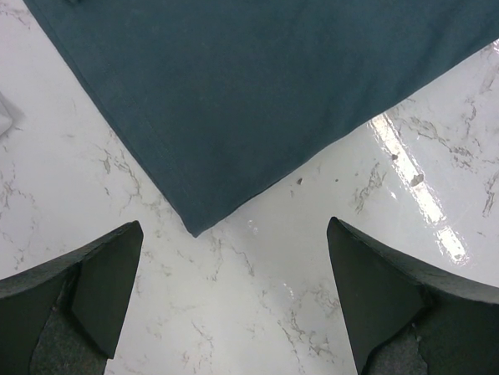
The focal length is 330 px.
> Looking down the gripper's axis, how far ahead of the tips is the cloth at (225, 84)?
13.9 cm
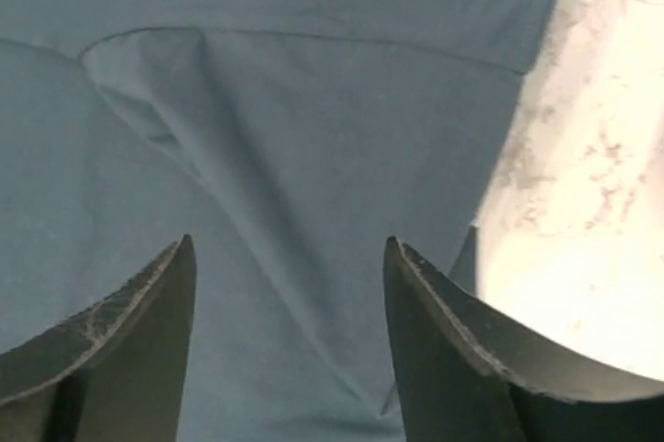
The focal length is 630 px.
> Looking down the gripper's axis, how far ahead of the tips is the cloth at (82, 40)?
17.7 cm
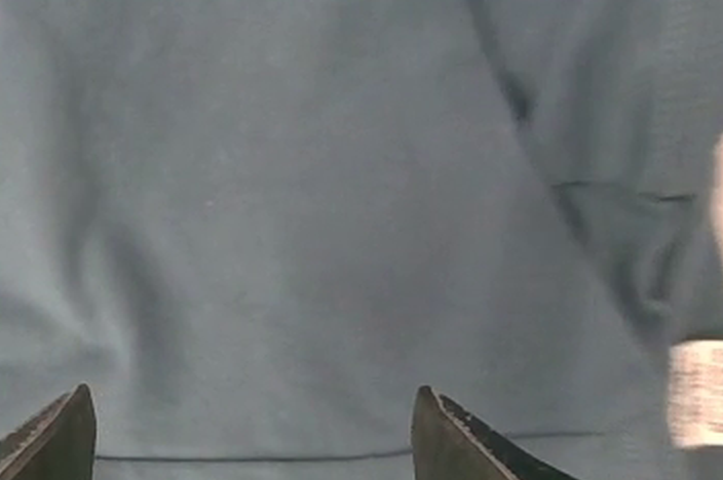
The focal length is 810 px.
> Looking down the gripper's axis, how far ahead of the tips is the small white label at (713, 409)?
2.6 cm
